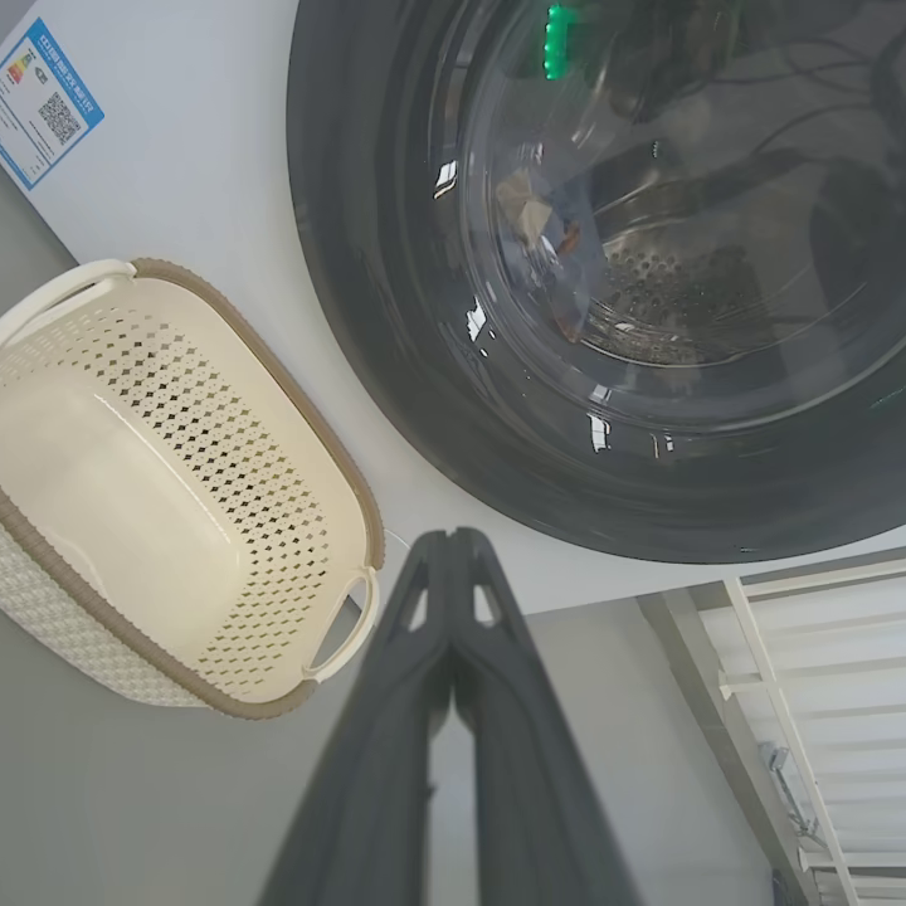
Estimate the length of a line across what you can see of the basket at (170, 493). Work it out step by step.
True span ≈ 23.9 cm
Edges: (30, 634), (287, 376)
Span in the image = √((287 − 30)² + (634 − 376)²) = 364 px
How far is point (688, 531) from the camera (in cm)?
42.7
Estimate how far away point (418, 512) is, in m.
0.54
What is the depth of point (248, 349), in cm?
46.9
